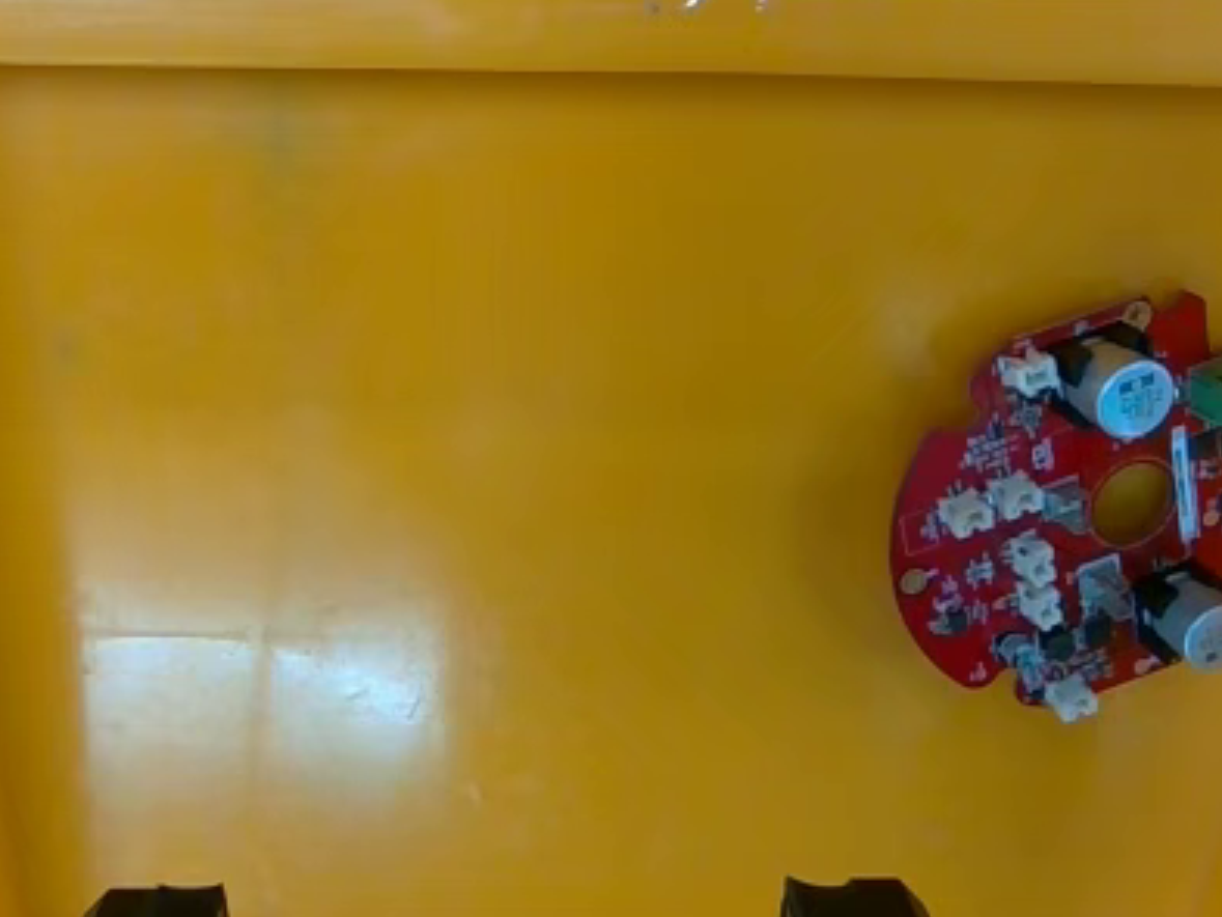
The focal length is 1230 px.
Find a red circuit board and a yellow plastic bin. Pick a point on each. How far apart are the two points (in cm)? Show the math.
Red circuit board: pixel (949, 601), depth ≈ 25.7 cm
Yellow plastic bin: pixel (396, 178), depth ≈ 23.7 cm
Offset in the image plane ≈ 14.3 cm
Depth offset = 25.7 − 23.7 = 2.0 cm
Straight-line distance = √(offset in the image plane² + depth offset²) = √(14.3² + 2.0²) = 14.4 cm
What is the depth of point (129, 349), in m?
0.251
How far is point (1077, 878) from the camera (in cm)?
30.6
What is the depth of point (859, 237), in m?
0.241
